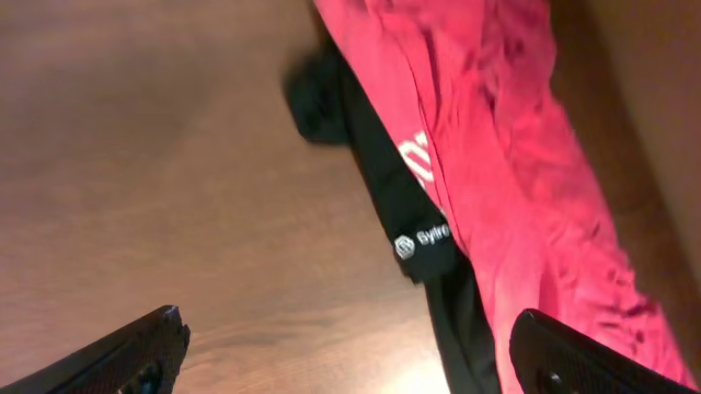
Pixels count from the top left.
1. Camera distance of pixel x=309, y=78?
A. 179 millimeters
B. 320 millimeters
B
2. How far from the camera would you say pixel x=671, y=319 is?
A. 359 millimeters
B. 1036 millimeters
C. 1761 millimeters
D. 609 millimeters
A
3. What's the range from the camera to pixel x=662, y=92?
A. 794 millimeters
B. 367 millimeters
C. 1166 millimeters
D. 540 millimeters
B
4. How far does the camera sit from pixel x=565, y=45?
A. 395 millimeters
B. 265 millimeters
A
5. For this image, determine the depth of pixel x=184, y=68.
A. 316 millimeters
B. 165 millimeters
A
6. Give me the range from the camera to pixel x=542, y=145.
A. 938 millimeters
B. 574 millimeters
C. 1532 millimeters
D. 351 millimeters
D
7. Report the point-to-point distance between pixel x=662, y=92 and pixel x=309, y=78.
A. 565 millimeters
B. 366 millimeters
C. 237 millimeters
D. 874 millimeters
B
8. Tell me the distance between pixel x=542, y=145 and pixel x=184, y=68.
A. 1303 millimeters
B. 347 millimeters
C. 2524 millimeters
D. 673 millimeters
B
